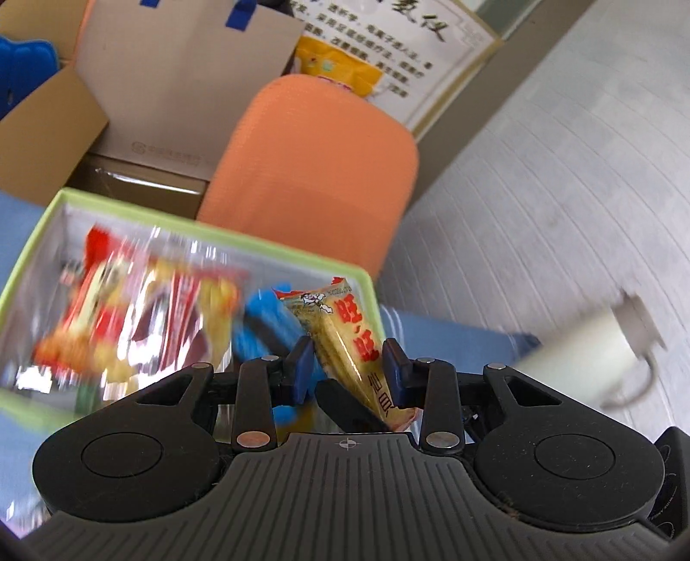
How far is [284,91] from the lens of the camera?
0.451 meters

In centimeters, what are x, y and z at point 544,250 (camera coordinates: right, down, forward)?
(41.7, -4.7, 61.1)

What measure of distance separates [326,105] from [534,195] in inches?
20.26

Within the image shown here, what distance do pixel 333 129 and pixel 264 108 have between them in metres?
0.123

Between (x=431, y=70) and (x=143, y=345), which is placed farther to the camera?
(x=431, y=70)

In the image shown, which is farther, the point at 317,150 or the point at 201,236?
the point at 317,150

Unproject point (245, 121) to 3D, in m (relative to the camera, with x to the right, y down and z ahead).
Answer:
(-0.172, -0.241, 0.457)

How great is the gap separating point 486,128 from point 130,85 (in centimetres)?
92.3

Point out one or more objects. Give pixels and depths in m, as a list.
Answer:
- packet [345, 341]: 0.141 m
- green snack box [367, 286]: 0.292 m
- cream jug [591, 350]: 0.365 m
- orange chair [315, 173]: 0.539 m

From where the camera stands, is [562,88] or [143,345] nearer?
[143,345]

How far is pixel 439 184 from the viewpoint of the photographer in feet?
3.210

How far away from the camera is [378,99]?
2.594 feet

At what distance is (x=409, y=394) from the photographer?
107 millimetres

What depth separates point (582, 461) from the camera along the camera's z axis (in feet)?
0.147

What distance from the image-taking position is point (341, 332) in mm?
143

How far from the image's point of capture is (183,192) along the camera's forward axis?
1.884 feet

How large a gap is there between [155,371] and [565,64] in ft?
3.397

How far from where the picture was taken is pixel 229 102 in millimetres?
517
